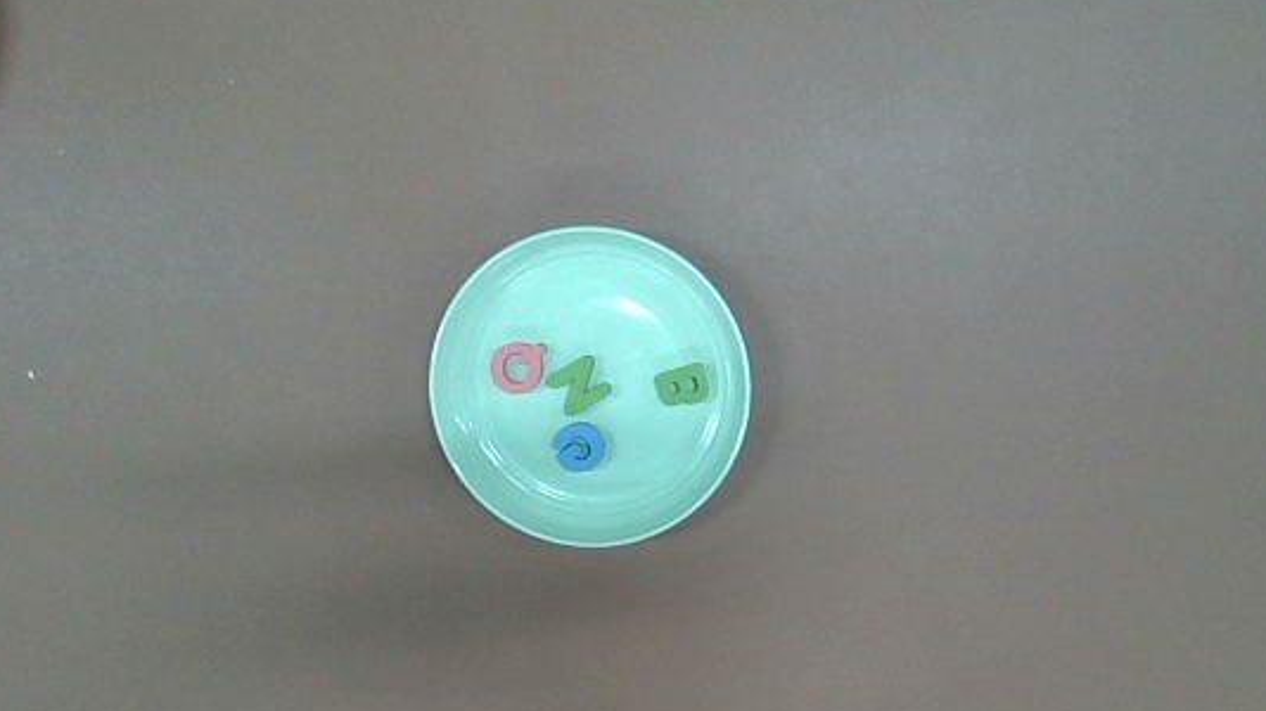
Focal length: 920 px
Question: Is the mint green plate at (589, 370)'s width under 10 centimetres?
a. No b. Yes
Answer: a

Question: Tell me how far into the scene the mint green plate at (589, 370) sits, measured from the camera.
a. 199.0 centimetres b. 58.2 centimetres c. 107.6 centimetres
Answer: b

